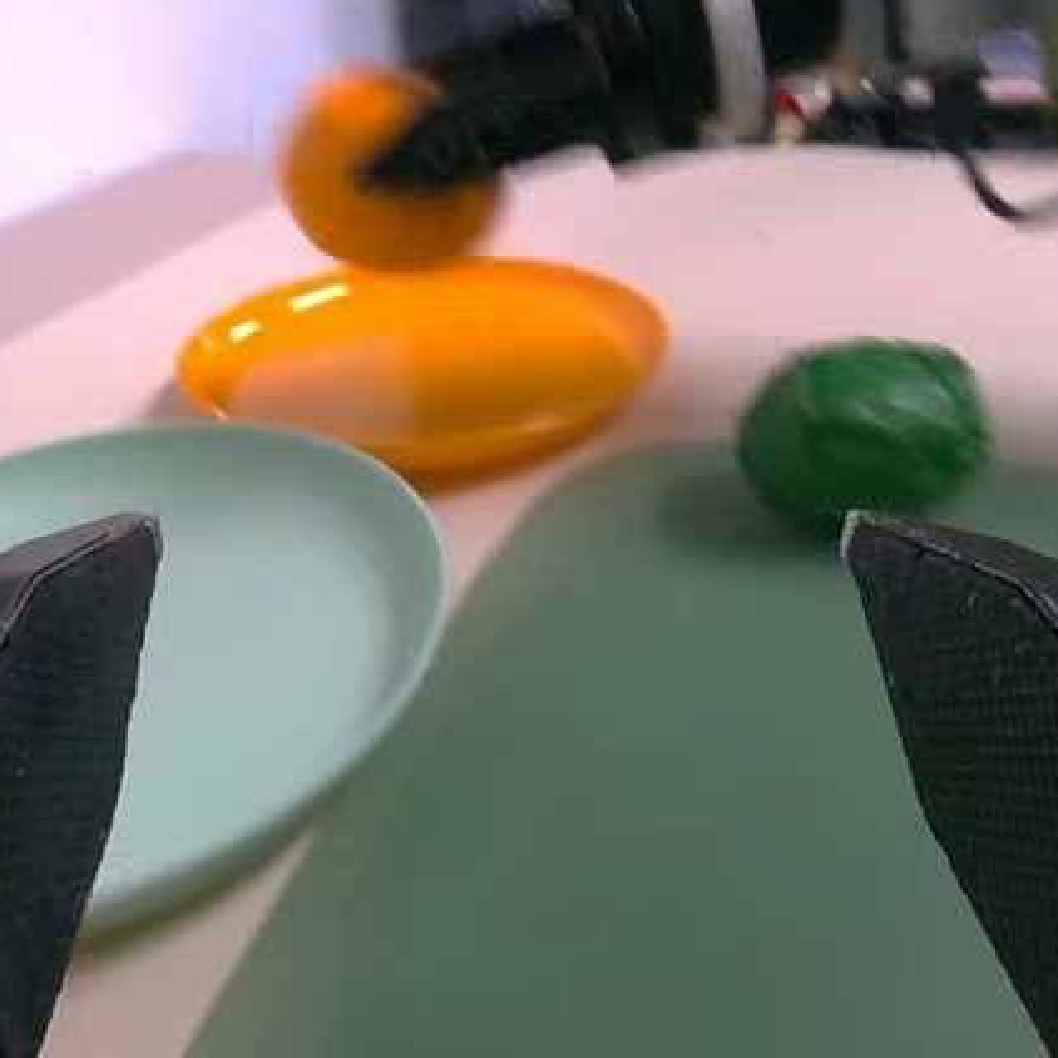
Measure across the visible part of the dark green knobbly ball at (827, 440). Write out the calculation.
Real size ~ 6.5 cm
Endpoints: (741, 460), (983, 406)
Size in the image = sqrt((983 - 741)**2 + (460 - 406)**2) = 248 px
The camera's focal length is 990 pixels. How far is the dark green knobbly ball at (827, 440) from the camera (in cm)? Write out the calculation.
Distance = focal length * real size / size in the image = 990 * 6.5 / 248 = 25.9 cm
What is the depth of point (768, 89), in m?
0.278
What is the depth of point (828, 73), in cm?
28.4
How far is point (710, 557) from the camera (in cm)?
27.8
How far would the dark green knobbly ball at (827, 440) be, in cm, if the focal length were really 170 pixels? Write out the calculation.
Distance = focal length * real size / size in the image = 170 * 6.5 / 248 = 4.5 cm
